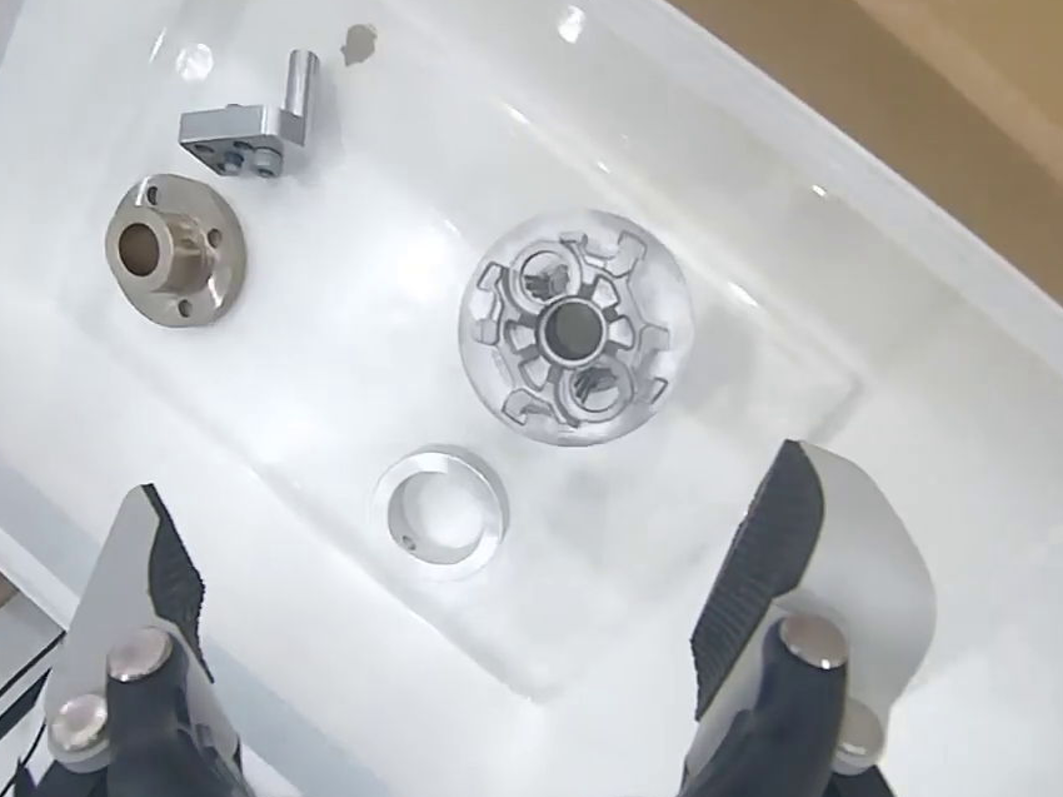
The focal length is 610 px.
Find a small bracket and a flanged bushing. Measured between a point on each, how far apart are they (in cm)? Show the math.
Small bracket: at (258, 120), depth ~ 19.2 cm
Flanged bushing: at (176, 252), depth ~ 21.6 cm
Offset in the image plane ~ 5.2 cm
Depth offset = 21.6 - 19.2 = 2.4 cm
Straight-line distance = sqrt(offset in the image plane**2 + depth offset**2) = sqrt(5.2**2 + 2.4**2) = 5.7 cm
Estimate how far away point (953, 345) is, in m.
0.180
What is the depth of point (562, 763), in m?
0.246
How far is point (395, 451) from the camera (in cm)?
23.6
